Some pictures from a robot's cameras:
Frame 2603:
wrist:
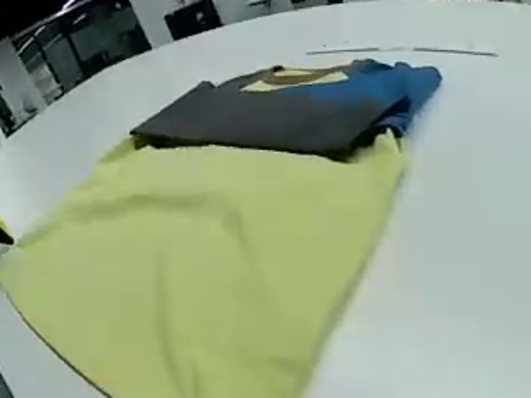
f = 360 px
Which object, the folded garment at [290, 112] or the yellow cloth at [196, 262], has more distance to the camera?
The folded garment sits farther back.
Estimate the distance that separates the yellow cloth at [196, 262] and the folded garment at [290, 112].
They're about 179 mm apart.
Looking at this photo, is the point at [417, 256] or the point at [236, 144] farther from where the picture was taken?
the point at [236, 144]
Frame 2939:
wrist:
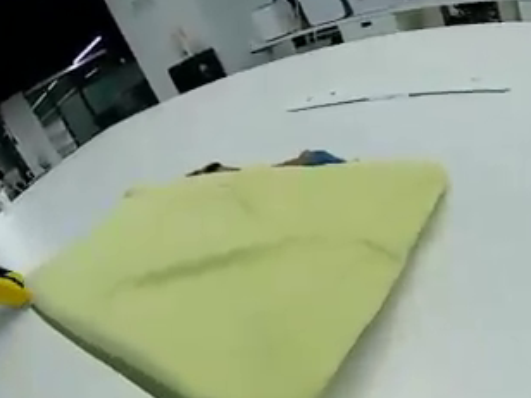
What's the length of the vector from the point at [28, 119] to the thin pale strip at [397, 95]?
Best guess: 5990 mm.
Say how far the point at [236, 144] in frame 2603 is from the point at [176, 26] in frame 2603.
My estimate is 2728 mm.
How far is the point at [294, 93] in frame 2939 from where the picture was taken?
573 mm or so.
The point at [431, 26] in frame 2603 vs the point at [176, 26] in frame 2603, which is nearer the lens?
Looks like the point at [431, 26] in frame 2603.
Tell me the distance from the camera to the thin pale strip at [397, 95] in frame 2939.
It's about 397 mm away.
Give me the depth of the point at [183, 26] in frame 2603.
Depth: 2579 mm.
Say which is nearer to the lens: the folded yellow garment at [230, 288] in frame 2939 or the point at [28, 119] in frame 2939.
The folded yellow garment at [230, 288] in frame 2939, it seems.
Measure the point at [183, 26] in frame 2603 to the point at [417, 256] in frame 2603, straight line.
Around 2869 mm.
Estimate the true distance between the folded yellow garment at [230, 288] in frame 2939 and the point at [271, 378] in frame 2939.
I'd say 67 mm.
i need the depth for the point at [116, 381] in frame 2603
The point at [116, 381] in frame 2603 sits about 157 mm away.
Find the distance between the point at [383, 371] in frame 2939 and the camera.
Close to 127 mm.
